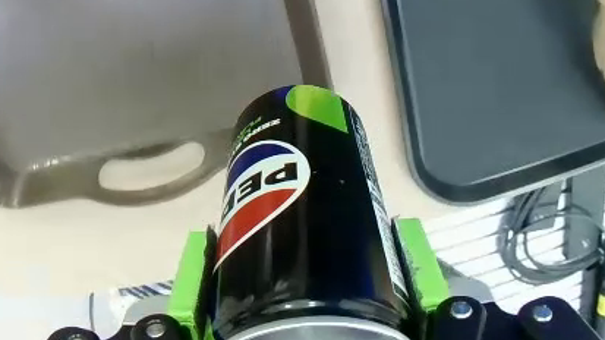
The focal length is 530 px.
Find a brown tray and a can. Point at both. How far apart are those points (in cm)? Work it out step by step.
Brown tray: at (116, 37), depth ≈ 36.0 cm
Can: at (311, 311), depth ≈ 10.6 cm
Difference in the image plane ≈ 15.0 cm
Depth difference = 36.0 − 10.6 = 25.4 cm
Straight-line distance = √(difference in the image plane² + depth difference²) = √(15.0² + 25.4²) = 29.5 cm
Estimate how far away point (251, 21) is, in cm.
36.5
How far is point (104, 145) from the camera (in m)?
0.39
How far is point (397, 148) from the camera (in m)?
0.41
